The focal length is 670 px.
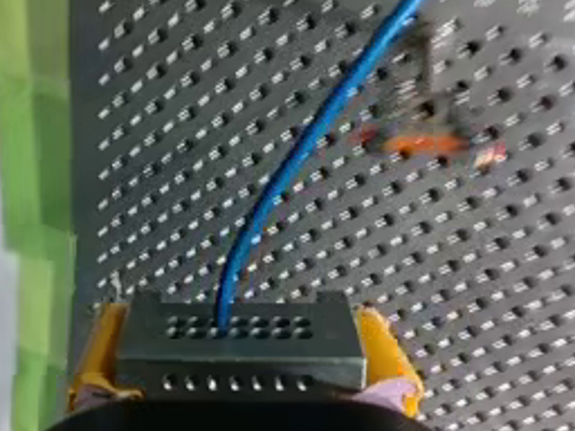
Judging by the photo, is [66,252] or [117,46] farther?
[66,252]

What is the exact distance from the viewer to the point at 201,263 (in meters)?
0.422

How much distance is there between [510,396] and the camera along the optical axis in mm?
420

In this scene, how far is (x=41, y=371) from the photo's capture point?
0.490m

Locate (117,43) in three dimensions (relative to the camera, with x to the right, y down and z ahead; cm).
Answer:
(-9.4, -9.5, 37.2)

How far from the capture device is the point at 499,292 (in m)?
0.396

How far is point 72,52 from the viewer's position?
379mm

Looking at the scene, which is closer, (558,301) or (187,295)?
(558,301)

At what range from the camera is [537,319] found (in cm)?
39.6

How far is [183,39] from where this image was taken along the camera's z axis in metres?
0.364

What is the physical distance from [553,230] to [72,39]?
11.09 inches

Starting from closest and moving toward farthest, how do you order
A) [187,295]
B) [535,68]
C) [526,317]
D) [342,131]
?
[535,68], [342,131], [526,317], [187,295]

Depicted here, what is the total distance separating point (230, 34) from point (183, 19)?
0.089 ft

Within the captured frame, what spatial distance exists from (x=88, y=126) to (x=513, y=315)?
0.888 feet

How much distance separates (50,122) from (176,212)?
93mm

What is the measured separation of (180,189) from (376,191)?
11.5cm

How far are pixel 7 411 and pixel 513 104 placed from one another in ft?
1.412

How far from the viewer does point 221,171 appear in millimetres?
393

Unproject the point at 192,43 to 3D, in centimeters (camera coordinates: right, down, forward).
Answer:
(-5.2, -9.4, 36.9)

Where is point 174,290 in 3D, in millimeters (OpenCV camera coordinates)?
(-74, 49, 438)

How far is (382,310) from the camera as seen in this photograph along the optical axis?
413mm

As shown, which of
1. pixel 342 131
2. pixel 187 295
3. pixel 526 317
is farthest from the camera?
pixel 187 295

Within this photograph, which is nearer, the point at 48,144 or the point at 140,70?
the point at 140,70
